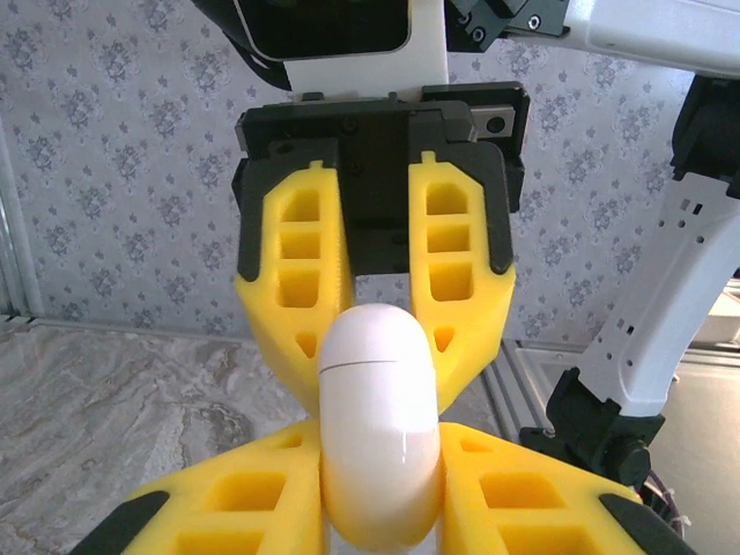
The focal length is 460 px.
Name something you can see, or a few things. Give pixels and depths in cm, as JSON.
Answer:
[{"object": "small white capsule", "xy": [379, 416], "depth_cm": 7.2}]

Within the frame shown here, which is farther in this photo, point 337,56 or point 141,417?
point 141,417

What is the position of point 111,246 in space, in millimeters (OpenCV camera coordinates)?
(-403, -48, 687)

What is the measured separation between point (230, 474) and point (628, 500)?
0.06 metres

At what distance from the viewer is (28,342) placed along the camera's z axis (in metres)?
0.60

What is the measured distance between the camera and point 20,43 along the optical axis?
1.873 ft

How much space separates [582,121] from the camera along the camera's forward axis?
615mm

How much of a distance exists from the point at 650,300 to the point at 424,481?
36.1 cm

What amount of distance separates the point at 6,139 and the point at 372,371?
2.538 feet

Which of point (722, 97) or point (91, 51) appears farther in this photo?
point (91, 51)

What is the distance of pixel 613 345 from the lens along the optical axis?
39.1 centimetres

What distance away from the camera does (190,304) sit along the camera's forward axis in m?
0.73

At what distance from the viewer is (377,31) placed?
0.398 feet

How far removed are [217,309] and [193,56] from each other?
37.0 cm

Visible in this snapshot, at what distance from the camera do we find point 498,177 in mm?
122

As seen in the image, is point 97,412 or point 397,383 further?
point 97,412

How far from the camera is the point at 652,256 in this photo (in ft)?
1.20

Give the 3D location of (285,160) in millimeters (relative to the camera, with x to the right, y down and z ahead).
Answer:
(-26, -34, 131)
